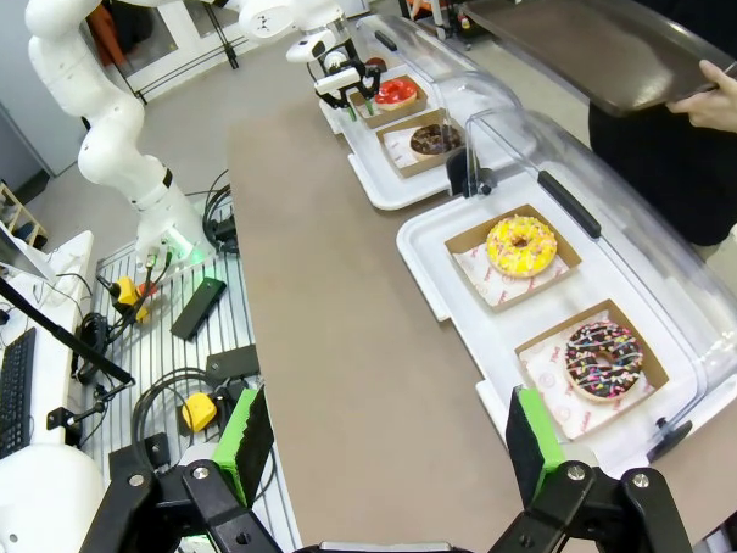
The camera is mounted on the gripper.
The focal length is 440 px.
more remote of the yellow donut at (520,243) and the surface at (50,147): The surface at (50,147)
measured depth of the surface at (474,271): 59 centimeters
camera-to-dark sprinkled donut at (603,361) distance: 43 centimeters
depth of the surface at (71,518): 29 centimeters
